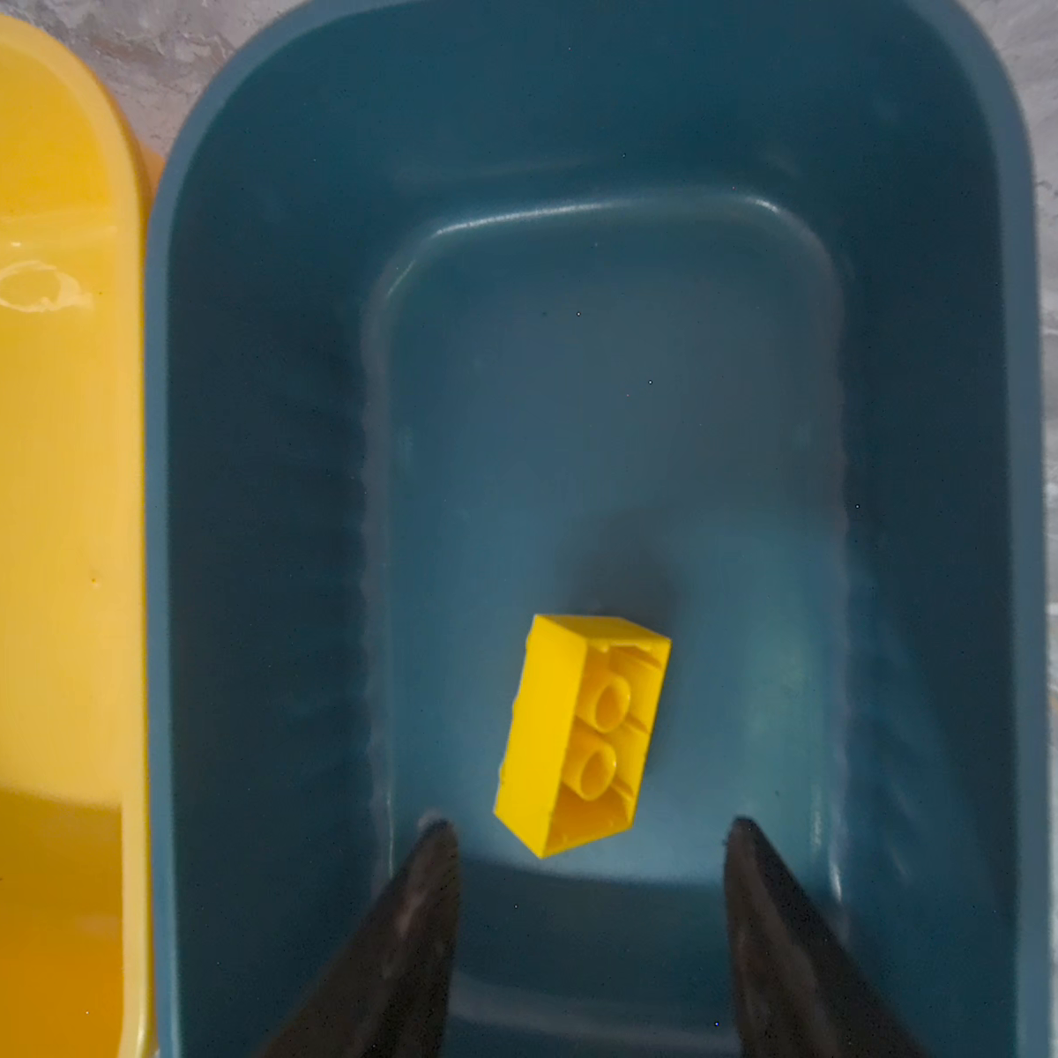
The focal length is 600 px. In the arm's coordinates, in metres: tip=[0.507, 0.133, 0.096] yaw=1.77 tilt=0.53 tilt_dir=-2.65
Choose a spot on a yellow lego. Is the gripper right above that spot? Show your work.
Yellow lego: pixel (584, 733)
Going straight down, the gripper lands at: (610, 761)
Gap right in the image ≈ -0.006 m
Gap up in the image ≈ 0.006 m
Image right, in the arm's axes = (cos(yaw), sin(yaw)) = (cos(1.77), sin(1.77)) = (-0.198, 0.980)
Image up, in the arm's axes = (-sin(yaw), cos(yaw)) = (-0.980, -0.198)
Move = gap right × image right + gap up × image up = -0.006 × (-0.198, 0.980) + 0.006 × (-0.980, -0.198) = (-0.005, -0.007) m
New position = tip + move = (0.507, 0.133) + (-0.005, -0.007) = (0.502, 0.126) m
Length of the move = √((-0.005)² + (-0.007)²) = 0.009 m
Lined up (within 0.02 m)? 0.009 < 0.02, so yes
